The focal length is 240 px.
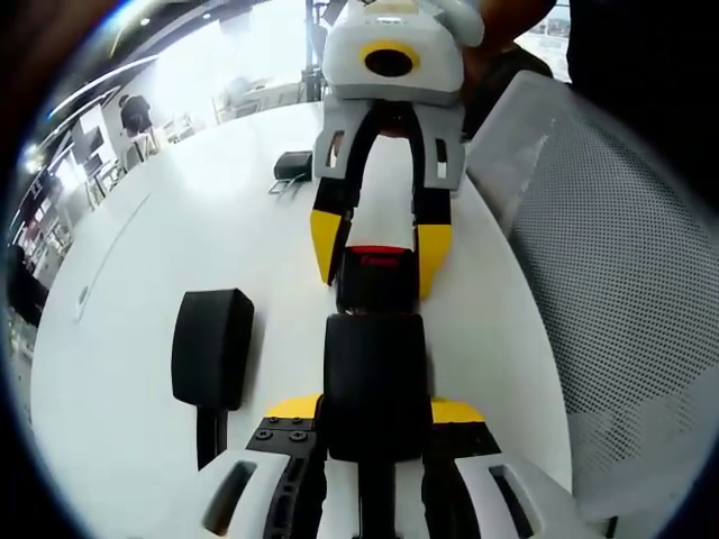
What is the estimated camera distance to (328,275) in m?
0.160

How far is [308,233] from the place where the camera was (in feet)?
0.644

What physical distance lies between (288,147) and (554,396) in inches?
17.24

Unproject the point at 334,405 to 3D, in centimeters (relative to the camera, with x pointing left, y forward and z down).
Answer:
(1.6, 9.6, 5.4)

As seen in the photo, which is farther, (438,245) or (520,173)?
(520,173)

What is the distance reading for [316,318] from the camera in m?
0.152

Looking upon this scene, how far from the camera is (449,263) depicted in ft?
0.584

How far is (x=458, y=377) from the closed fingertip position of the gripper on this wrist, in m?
0.053

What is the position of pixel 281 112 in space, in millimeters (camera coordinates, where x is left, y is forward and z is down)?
(236, 484, -468)

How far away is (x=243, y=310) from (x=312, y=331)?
4.7cm

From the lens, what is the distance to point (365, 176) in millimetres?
248

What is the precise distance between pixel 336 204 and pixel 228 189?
0.205 m

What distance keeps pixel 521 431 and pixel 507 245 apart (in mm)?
159

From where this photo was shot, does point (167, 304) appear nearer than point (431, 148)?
No

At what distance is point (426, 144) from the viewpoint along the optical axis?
12.9 centimetres

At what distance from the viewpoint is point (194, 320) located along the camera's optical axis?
0.116m

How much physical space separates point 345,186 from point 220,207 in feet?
0.596

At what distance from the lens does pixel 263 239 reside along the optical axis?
0.193 metres

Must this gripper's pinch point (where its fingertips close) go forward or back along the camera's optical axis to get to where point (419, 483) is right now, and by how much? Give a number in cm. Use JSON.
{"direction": "back", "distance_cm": 2.1}

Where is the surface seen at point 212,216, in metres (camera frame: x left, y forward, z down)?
(0.176, 0.219, -0.079)

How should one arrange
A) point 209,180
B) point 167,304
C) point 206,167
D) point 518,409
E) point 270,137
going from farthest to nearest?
point 270,137 → point 206,167 → point 209,180 → point 167,304 → point 518,409

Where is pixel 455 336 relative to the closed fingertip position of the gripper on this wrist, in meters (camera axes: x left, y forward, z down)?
(-0.053, 0.029, -0.026)

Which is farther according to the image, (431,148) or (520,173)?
(520,173)

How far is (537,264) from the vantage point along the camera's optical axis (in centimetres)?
18.8

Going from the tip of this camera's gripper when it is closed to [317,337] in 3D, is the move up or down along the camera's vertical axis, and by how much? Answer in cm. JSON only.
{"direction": "up", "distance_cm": 2.6}

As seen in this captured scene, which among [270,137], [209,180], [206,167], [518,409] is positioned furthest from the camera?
[270,137]

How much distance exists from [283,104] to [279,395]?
2.514 m
